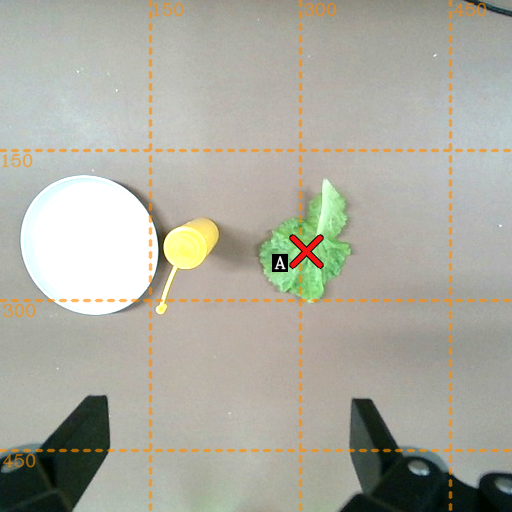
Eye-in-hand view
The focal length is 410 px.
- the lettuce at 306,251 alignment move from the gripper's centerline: right by 7.8 cm, up by 2.1 cm
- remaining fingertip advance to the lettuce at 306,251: 41.5 cm
